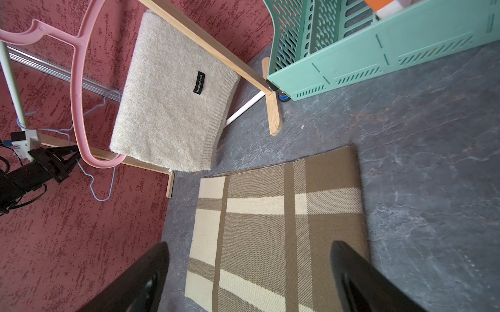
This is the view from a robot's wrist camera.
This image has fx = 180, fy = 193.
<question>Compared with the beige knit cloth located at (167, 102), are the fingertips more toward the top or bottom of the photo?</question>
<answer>Bottom</answer>
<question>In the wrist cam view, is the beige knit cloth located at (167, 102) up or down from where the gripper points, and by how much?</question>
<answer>Up by 0.007 metres</answer>
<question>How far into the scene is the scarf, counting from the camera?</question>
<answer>0.305 metres</answer>
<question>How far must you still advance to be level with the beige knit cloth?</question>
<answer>0.332 metres</answer>
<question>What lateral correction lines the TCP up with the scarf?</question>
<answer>Right by 0.059 metres</answer>
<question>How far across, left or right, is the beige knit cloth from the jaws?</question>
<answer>Left by 0.179 metres</answer>
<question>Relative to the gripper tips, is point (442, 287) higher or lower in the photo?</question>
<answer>Lower</answer>
